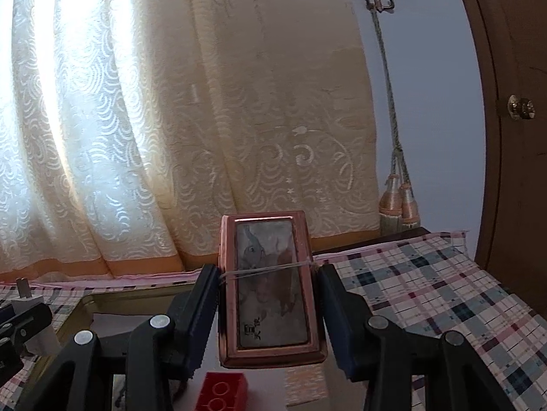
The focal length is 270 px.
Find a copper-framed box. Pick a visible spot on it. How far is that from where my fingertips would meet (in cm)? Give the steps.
Where the fingertips would meet: pixel (269, 275), depth ≈ 12.9 cm
Copper-framed box: pixel (311, 350), depth ≈ 8.8 cm
Ahead = object depth - fingertip depth = 8.8 - 12.9 = -4.1 cm
Right of the fingertips ≈ 1.5 cm
Down from the fingertips ≈ 1.9 cm
Straight-line distance = √(ahead² + right² + down²) = √((-4.1)² + 1.5² + 1.9²) = 4.8 cm
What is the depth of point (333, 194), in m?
0.368
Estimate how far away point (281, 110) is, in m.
0.316
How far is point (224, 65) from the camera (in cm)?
29.3
